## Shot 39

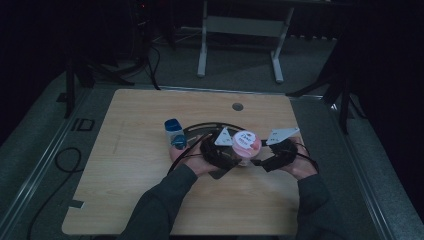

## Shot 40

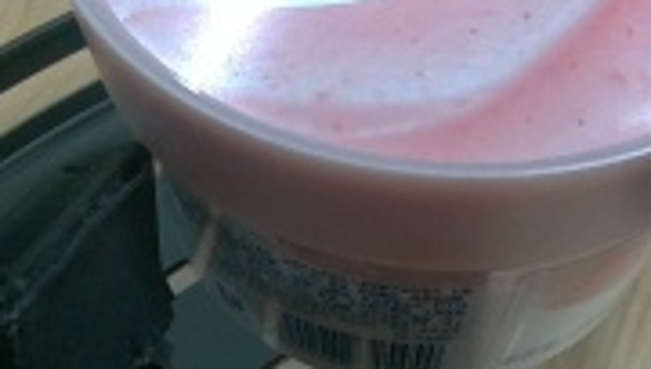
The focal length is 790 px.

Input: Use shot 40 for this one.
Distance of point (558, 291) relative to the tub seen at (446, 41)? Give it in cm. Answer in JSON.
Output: {"estimate_cm": 3.2}
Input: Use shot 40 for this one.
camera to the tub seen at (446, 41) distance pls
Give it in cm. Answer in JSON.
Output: {"estimate_cm": 6.9}
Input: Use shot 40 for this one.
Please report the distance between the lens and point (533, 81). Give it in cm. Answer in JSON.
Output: {"estimate_cm": 6.7}
